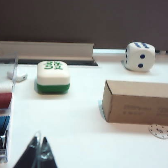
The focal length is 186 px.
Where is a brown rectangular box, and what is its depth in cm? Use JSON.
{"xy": [144, 102], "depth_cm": 37.1}
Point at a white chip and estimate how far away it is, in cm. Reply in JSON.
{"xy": [159, 131], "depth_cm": 37.0}
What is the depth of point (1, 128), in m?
0.315
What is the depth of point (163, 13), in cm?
72.4
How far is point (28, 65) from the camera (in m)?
0.643
